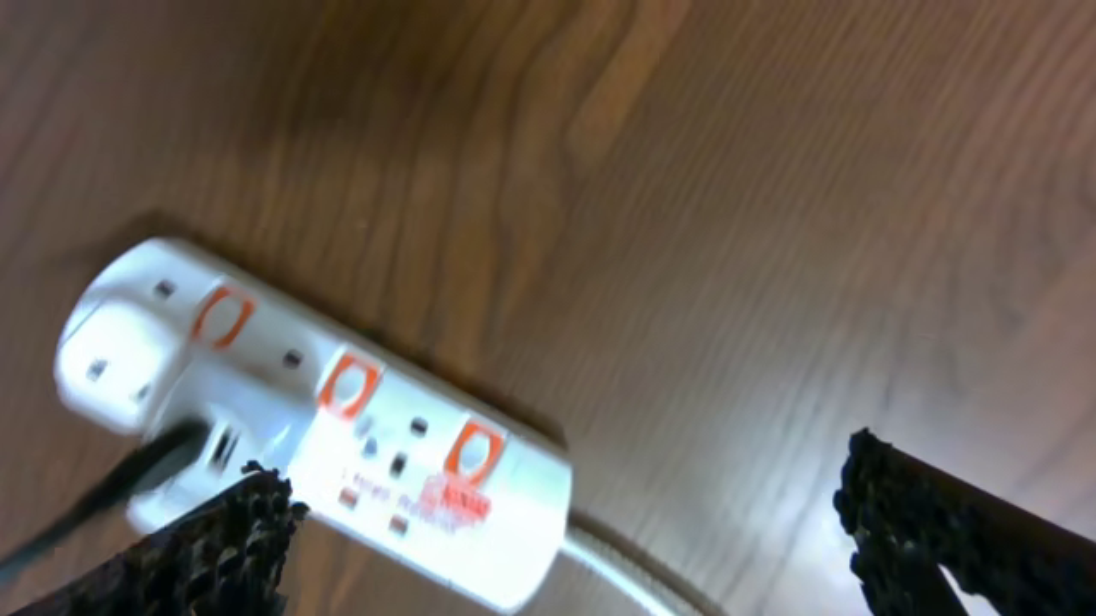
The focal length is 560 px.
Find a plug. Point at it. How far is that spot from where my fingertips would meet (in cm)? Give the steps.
Where the fingertips would meet: at (541, 509), depth ≈ 9.5 cm
Plug: at (120, 353), depth ≈ 20.0 cm
Forward = object depth - fingertip depth = 20.0 - 9.5 = 10.5 cm
Right of the fingertips ≈ -15.4 cm
Down from the fingertips ≈ -1.7 cm
Distance = √(forward² + right² + down²) = √(10.5² + (-15.4)² + (-1.7)²) = 18.7 cm
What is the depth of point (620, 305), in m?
0.227
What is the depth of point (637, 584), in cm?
23.6
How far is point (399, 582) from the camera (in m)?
0.248
